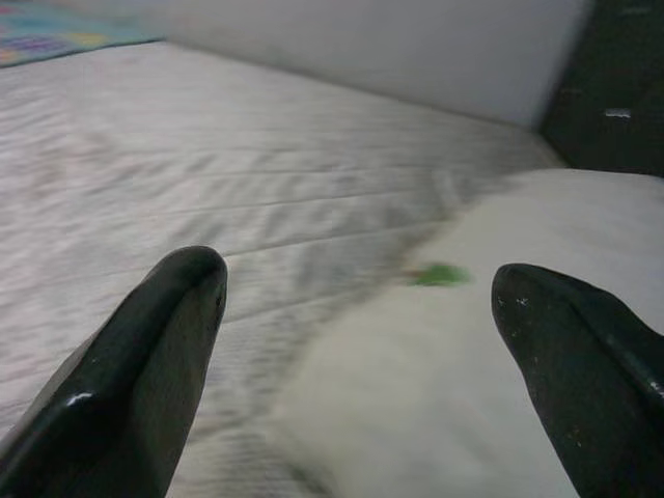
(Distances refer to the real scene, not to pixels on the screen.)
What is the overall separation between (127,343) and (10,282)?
0.404 m

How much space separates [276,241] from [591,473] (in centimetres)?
46.3

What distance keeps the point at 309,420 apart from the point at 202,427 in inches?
3.68

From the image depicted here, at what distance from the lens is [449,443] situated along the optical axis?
8.08 inches

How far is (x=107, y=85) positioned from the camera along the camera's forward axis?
0.879 m

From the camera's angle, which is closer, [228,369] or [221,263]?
[221,263]

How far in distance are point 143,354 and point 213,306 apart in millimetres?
30

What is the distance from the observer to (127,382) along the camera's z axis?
0.058m

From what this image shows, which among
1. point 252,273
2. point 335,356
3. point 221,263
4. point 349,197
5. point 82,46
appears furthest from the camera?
point 82,46

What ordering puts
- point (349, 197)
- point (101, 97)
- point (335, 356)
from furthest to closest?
point (101, 97) > point (349, 197) > point (335, 356)

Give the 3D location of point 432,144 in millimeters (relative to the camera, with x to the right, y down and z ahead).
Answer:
(223, -241, 986)

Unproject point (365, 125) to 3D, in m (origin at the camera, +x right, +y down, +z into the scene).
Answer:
(0.071, -0.295, 1.015)

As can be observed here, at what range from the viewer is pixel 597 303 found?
0.240 ft

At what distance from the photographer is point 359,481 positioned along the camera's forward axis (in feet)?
0.725

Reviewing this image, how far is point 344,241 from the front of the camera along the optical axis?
55.2 centimetres

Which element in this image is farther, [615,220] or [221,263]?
[615,220]

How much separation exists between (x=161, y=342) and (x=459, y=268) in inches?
10.35

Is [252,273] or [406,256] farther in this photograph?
[406,256]

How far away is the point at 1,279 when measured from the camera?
37.3 centimetres

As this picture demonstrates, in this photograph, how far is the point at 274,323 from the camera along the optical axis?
39.9 cm

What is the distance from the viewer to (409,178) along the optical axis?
787mm

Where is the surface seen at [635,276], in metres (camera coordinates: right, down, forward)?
(0.191, 0.018, 0.269)

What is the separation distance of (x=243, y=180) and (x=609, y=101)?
2.602ft
